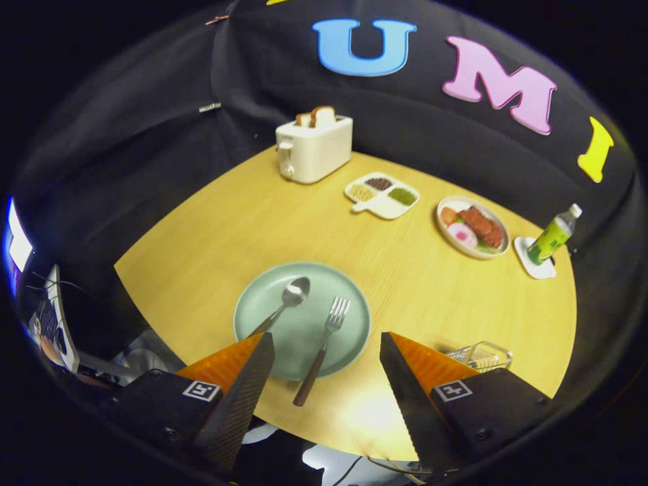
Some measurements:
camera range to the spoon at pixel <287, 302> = 32.5 centimetres
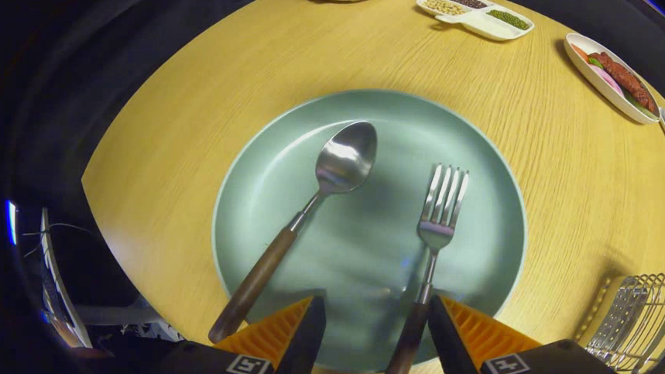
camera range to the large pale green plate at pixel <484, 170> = 15.0 centimetres
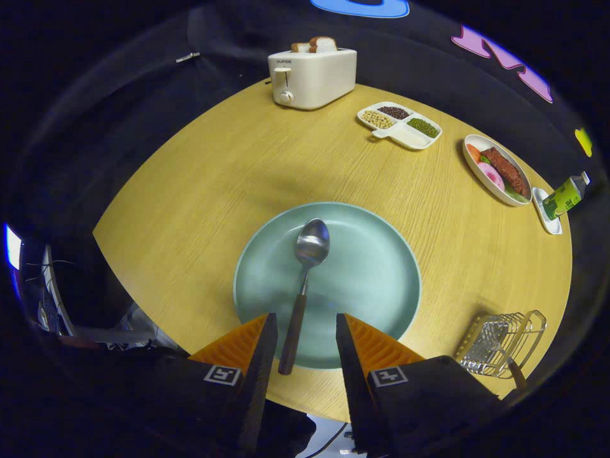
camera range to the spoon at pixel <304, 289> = 21.4 centimetres
